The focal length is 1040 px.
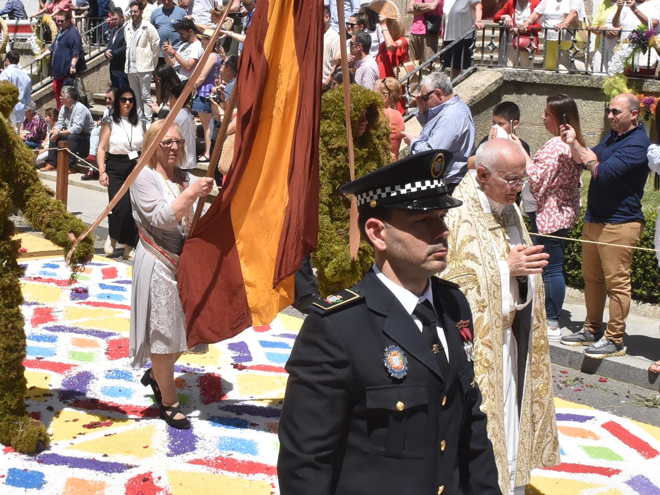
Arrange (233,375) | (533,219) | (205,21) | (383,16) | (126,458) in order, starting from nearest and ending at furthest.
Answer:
1. (126,458)
2. (233,375)
3. (533,219)
4. (383,16)
5. (205,21)

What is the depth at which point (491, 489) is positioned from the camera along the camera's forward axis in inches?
128

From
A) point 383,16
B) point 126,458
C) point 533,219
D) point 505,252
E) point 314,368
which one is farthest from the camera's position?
point 383,16

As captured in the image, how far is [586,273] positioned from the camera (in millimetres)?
8177

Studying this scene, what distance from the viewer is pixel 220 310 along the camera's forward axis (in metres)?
5.68

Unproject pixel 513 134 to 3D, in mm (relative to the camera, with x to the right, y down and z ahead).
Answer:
(1388, -864, 7984)

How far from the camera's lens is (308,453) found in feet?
9.24

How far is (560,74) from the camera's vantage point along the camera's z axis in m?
13.6

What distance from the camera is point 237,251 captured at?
5628mm

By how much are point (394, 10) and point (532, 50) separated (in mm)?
2085

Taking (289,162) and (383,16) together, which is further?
(383,16)

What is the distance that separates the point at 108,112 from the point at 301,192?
464 cm

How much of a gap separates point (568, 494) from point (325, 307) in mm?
3206

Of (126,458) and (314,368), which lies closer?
(314,368)

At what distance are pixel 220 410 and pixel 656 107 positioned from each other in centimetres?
385

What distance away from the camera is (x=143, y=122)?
37.6 feet

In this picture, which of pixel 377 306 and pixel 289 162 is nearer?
pixel 377 306

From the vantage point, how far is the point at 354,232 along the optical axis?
598 centimetres

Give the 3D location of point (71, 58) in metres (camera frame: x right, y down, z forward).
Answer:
(-4.01, -2.94, 15.81)

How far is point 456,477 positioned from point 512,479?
1755 millimetres

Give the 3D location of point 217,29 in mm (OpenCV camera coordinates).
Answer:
(-547, -1059, 4992)

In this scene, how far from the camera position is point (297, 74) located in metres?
5.42

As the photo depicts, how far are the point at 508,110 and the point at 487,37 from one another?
841 centimetres
